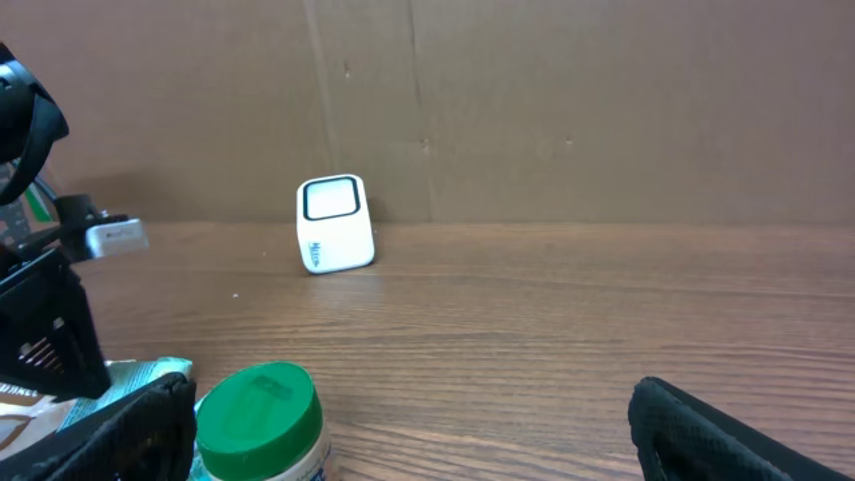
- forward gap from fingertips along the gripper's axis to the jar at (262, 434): 3.4 in
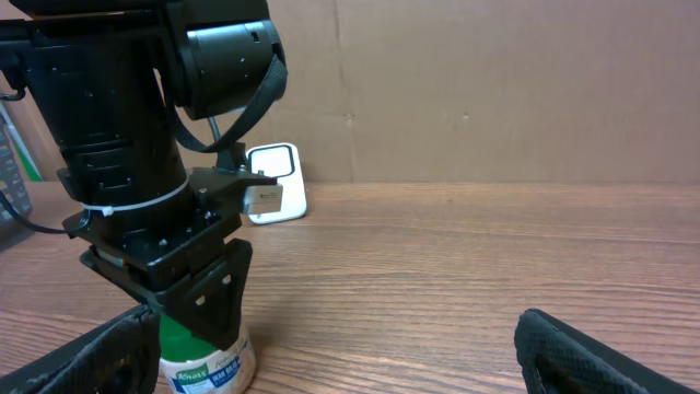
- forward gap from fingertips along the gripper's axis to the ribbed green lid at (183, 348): 3.8 in
